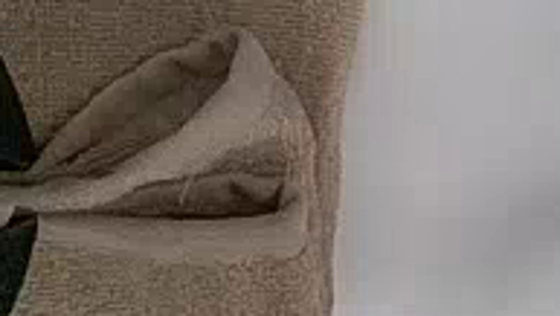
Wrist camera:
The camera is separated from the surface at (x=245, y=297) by 10 in.
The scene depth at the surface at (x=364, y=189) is 10 in.
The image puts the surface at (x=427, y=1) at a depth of 10 in.
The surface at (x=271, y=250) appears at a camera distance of 9 in.
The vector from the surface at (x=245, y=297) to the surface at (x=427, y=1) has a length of 5 in.
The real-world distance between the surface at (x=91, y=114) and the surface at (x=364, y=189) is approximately 4 in.
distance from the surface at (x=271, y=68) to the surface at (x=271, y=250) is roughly 3 in
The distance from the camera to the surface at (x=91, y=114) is 8 in.
